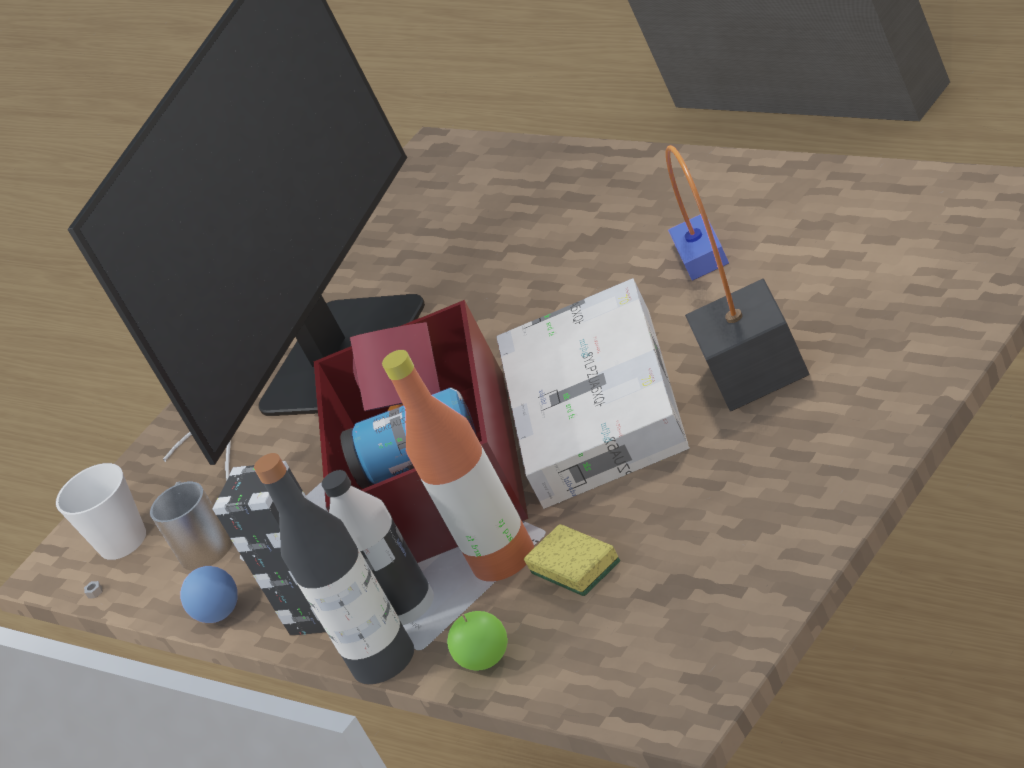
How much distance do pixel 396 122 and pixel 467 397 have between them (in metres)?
2.05

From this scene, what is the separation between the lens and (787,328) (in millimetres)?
3420

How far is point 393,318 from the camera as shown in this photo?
3892 millimetres

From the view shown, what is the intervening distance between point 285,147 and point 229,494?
59.8 cm

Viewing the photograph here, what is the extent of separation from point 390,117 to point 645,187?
1.85 meters

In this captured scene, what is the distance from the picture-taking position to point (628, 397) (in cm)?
347.4

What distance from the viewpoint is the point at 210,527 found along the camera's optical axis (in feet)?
11.91

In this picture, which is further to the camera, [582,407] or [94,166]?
[94,166]

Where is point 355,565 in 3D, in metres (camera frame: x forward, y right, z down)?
(3.270, -0.169, 0.196)

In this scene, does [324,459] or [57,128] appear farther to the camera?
[57,128]

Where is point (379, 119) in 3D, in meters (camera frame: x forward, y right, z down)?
(3.977, -0.174, -0.347)

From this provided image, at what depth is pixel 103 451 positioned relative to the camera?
5194 millimetres

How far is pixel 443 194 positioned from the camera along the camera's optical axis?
410.2cm

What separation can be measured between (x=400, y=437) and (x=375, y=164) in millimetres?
599

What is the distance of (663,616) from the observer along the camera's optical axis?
3.24 metres

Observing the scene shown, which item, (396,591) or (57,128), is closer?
(396,591)

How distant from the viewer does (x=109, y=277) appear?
3.49 m
